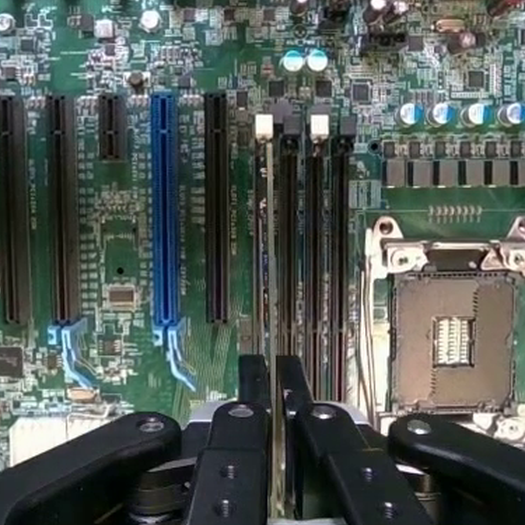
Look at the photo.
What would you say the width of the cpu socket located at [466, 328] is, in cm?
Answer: 4.9
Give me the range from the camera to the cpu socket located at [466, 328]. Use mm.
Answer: 225
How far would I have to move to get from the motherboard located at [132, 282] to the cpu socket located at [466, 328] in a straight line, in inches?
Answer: 5.4
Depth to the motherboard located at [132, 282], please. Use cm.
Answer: 22.6
